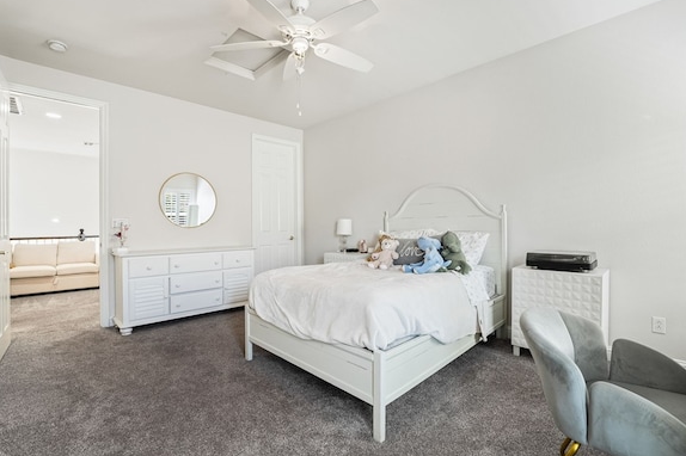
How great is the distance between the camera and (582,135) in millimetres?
2737

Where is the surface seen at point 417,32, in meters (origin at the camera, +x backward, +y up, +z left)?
(-2.70, 1.60, -0.61)

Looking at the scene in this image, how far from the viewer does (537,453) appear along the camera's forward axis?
1.55 metres

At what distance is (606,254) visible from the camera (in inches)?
103

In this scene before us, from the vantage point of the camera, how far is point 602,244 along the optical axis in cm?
263

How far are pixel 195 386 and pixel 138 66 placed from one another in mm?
3085

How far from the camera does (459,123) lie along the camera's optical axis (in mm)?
3488

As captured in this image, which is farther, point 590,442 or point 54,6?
point 54,6

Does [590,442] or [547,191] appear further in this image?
[547,191]

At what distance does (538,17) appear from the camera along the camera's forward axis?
256 centimetres

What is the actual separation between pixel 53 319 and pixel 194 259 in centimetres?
195

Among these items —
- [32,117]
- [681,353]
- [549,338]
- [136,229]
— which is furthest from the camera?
[32,117]

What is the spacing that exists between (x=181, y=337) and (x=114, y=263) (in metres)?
1.21

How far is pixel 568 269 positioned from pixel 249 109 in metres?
4.10

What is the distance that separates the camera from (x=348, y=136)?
4.66 meters

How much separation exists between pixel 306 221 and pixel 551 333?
4.31 meters

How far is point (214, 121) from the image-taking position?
4451mm

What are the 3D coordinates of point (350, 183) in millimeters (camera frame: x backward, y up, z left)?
(-4644, 637, -111)

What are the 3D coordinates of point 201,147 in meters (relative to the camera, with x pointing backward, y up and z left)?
(-4.34, 1.07, 1.89)

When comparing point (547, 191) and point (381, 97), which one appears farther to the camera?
point (381, 97)

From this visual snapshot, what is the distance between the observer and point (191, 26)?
103 inches

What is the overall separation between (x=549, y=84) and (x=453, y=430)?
2929mm

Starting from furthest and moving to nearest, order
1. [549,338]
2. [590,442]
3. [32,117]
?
1. [32,117]
2. [549,338]
3. [590,442]
